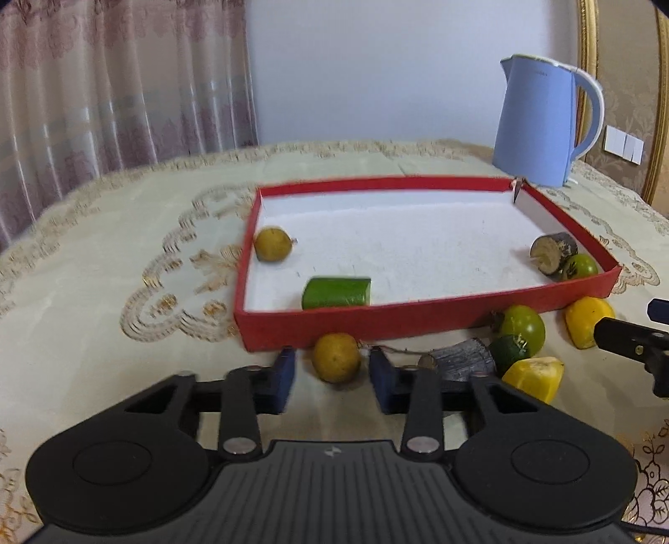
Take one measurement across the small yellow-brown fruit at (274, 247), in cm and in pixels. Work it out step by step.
Actual size ≈ 2.9 cm
Opposite edges: (274, 226), (274, 262)
Apparent size = 262 - 226 = 36 px
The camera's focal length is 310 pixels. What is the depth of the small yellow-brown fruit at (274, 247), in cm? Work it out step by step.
Depth = focal length * actual size / apparent size = 310 * 2.9 / 36 = 25.0 cm
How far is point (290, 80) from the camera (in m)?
1.083
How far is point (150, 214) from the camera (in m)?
0.356
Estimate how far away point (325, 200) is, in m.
0.322
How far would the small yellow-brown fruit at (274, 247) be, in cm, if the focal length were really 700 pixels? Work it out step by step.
Depth = focal length * actual size / apparent size = 700 * 2.9 / 36 = 56.4 cm
